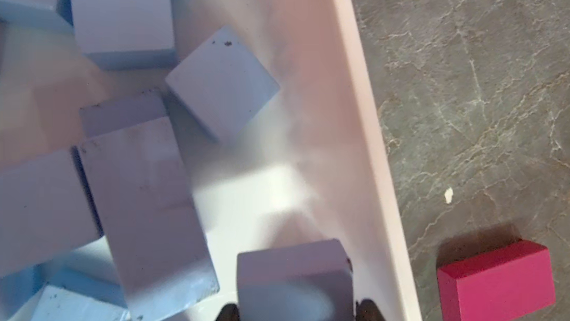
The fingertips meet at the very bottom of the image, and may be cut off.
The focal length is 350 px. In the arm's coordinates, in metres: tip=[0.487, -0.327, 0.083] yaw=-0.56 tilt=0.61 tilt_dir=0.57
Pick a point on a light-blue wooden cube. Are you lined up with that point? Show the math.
Light-blue wooden cube: at (289, 276)
Where the gripper would land if it went straight down: (298, 318)
Error right in the picture ≈ -0.005 m
Error up in the picture ≈ 0.013 m
Picture right, in the arm's axes = (cos(yaw), sin(yaw)) = (cos(-0.56), sin(-0.56)) = (0.847, -0.531)
Picture up, in the arm's axes = (-sin(yaw), cos(yaw)) = (0.531, 0.847)
Move = error right · picture right + error up · picture up = -0.005 · (0.847, -0.531) + 0.013 · (0.531, 0.847) = (0.003, 0.014) m
Target = tip + move = (0.487, -0.327) + (0.003, 0.014) = (0.490, -0.313) m
Distance to move = √(0.003² + 0.014²) = 0.014 m
Lined up (within 0.02 m)? 0.014 < 0.02, so yes
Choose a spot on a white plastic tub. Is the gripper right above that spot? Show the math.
White plastic tub: at (343, 26)
Where the gripper would land if it went straight down: (298, 318)
Error right in the picture ≈ 0.014 m
Error up in the picture ≈ 0.076 m
Picture right, in the arm's axes = (cos(yaw), sin(yaw)) = (cos(-0.56), sin(-0.56)) = (0.847, -0.531)
Picture up, in the arm's axes = (-sin(yaw), cos(yaw)) = (0.531, 0.847)
Move = error right · picture right + error up · picture up = 0.014 · (0.847, -0.531) + 0.076 · (0.531, 0.847) = (0.052, 0.057) m
Target = tip + move = (0.487, -0.327) + (0.052, 0.057) = (0.539, -0.270) m
Distance to move = √(0.052² + 0.057²) = 0.077 m
Lined up (within 0.02 m)? 0.077 ≥ 0.02, so no
